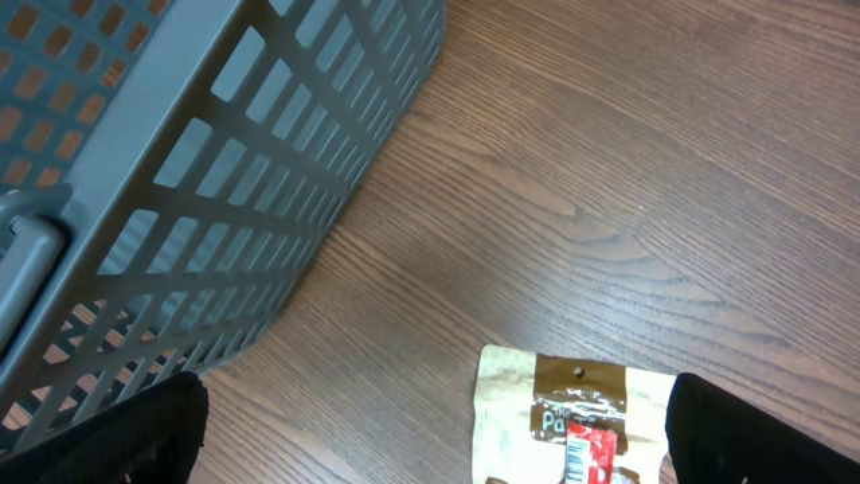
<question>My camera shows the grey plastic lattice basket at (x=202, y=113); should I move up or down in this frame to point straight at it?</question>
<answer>up</answer>
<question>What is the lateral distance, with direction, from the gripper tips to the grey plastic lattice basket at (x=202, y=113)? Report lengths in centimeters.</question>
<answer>left 7.5 centimeters</answer>
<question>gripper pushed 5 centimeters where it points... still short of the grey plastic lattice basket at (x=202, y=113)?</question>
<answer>yes</answer>
